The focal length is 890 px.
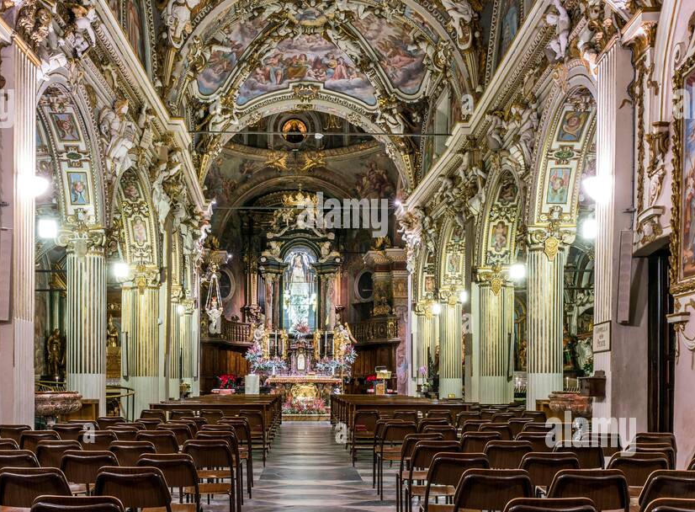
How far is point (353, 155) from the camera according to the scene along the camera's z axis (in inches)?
1471

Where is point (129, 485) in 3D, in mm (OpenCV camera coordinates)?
(-1189, 1253, 4854)

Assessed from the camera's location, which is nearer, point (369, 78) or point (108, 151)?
point (108, 151)

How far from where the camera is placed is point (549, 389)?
17041mm

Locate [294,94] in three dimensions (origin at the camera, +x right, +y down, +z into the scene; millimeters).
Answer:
(-1798, -5419, 29889)

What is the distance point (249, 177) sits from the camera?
38.1 m

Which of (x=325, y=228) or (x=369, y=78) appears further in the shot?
(x=325, y=228)

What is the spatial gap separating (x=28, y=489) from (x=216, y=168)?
3206cm

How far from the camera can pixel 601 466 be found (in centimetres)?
647

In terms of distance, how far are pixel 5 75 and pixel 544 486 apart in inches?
329

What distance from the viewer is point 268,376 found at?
3386cm

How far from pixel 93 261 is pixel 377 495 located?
918cm

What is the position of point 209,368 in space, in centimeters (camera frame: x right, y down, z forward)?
(-584, 474, 3751)

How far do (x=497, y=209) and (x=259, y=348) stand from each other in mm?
17057

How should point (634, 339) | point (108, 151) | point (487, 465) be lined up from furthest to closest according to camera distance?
point (108, 151)
point (634, 339)
point (487, 465)

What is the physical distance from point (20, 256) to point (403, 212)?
20.9 m

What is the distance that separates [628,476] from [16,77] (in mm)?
8765

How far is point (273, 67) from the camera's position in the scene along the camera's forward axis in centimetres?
2820

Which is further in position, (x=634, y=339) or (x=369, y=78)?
(x=369, y=78)

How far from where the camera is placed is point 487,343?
21.4 m

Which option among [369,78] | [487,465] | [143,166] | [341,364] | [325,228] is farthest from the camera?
[325,228]

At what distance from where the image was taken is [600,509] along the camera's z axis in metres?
4.85

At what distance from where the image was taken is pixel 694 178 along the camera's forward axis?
352 inches
